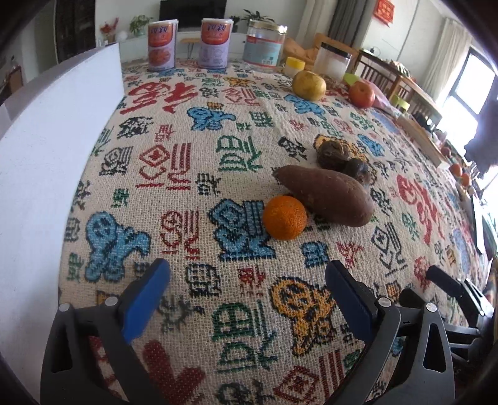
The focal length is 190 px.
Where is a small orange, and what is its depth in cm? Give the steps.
Position in the image: (284, 215)
Edges: (268, 201), (300, 233)
Size in pixels = sqrt((300 - 268)**2 + (233 - 201)**2) = 45 px
Actual size ~ 3.1 cm
Distance from the camera = focal length * actual size / size in pixels = 190 * 3.1 / 45 = 13.1 cm
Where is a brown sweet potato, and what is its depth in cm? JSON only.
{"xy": [332, 194], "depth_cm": 13.5}
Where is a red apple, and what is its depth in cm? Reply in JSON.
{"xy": [362, 96], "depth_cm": 32.7}
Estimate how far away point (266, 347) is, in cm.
9.5
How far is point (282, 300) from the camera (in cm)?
11.4
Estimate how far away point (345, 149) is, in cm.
18.6
